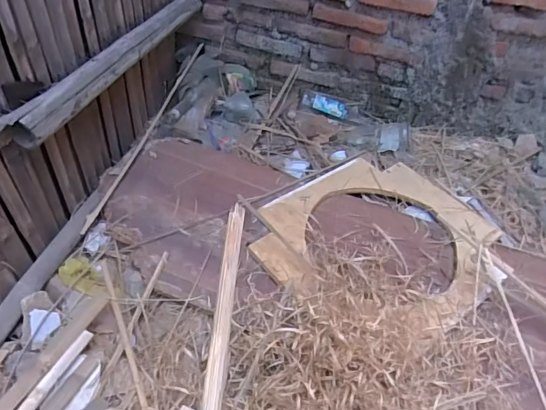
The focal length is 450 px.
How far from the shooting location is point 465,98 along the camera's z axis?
4.166ft

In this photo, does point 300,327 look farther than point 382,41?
No

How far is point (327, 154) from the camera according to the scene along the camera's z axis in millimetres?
1256

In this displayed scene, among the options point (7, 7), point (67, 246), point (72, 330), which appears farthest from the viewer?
point (67, 246)

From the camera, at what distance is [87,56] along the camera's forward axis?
0.927 m

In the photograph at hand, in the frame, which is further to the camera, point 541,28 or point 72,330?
point 541,28

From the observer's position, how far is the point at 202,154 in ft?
3.744

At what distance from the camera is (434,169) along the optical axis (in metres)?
1.204

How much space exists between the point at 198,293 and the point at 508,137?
993mm

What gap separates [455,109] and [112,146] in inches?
37.05

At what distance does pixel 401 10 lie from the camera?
117.0 centimetres

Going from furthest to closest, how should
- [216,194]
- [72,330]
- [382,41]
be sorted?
[382,41]
[216,194]
[72,330]

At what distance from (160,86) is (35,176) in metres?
0.528

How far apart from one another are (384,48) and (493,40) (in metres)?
0.273

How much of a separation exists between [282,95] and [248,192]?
1.348 ft

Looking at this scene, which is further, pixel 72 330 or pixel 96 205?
pixel 96 205

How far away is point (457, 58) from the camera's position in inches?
47.45

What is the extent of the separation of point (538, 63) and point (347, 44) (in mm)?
505

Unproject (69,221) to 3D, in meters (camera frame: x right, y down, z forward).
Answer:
(-0.441, 0.036, 0.979)

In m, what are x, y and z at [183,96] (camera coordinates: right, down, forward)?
(-0.253, -0.305, 1.278)

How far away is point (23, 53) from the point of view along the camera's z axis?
766 millimetres

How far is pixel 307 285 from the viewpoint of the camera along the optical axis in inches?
31.70

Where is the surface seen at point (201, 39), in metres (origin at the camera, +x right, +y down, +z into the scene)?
(-0.221, -0.509, 1.393)
